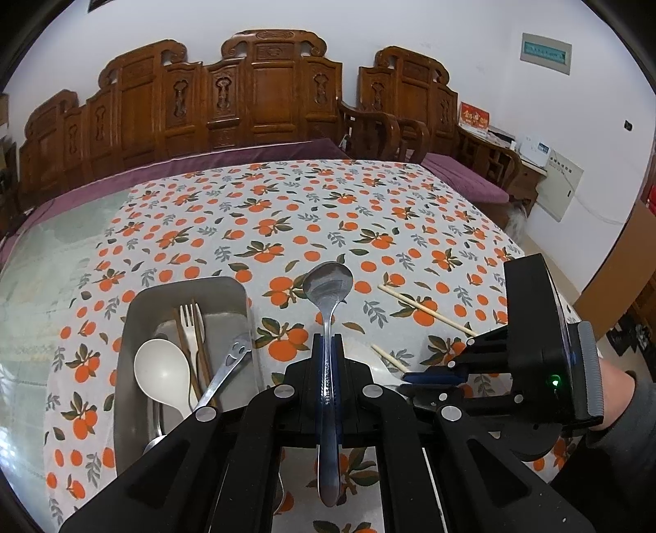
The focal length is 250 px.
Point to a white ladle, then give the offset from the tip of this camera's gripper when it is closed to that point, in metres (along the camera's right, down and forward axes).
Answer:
[162,369], offset (-0.147, 0.046, 0.049)

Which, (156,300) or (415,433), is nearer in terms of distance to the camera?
(415,433)

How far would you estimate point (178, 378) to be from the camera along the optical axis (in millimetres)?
182

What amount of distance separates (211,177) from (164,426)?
52.7cm

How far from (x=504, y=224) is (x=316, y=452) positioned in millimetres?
1434

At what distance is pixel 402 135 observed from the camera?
2.763 feet

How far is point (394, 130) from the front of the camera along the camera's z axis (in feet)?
2.293

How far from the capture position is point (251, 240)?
1.170 ft

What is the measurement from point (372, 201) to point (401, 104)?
1.135 metres

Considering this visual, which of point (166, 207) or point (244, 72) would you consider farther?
point (244, 72)

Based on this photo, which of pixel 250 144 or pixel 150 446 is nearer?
pixel 150 446

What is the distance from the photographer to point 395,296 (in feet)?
0.994

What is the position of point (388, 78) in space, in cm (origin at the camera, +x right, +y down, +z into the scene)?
(34.0, -111.8, 105.1)

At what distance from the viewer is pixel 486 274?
1.171 feet

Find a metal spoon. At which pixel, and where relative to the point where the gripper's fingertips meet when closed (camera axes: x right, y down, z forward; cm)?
[328, 283], offset (0.1, -3.2, 1.6)

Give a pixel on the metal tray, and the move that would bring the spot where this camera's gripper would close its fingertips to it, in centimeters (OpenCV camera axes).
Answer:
[123, 361], offset (-17.3, 3.5, 2.2)

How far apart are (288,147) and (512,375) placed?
1174 mm

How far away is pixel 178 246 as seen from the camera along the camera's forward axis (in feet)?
1.090

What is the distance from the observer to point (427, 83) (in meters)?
1.090

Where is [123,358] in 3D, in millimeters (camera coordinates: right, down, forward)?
(-174, 68, 154)
